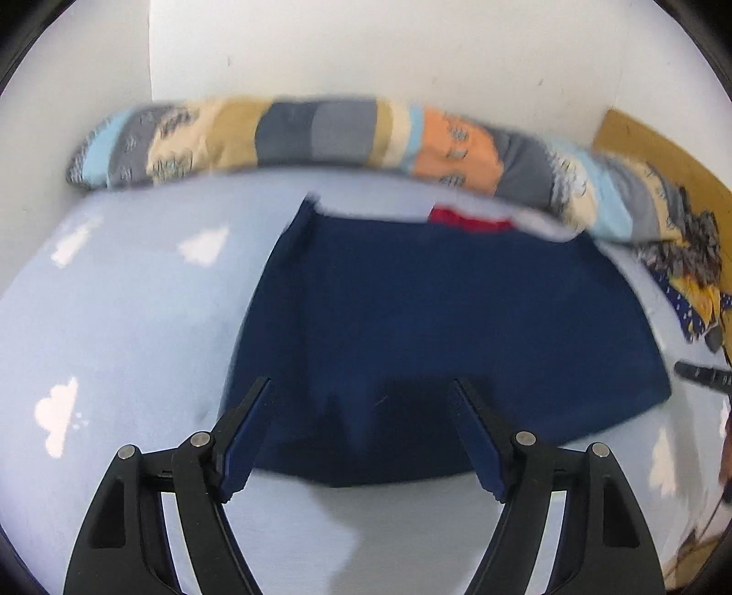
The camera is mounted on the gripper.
The distance between the lens and the point at (436, 224) is 37.4 centimetres.
From the viewpoint of this photo, the point at (499, 111) is 80.0 centimetres away.
Looking through the camera, the point at (411, 141) is about 45.0 centimetres away.
In this image, the point at (186, 284) is behind the point at (368, 467) by roughly 11.0 centimetres.
The point at (436, 224) and the point at (499, 111) are 87.1 centimetres apart.
The point at (483, 523) appears at a camera distance of 15.4 centimetres.
The point at (186, 284) and the point at (248, 153) are 32.0 centimetres apart.
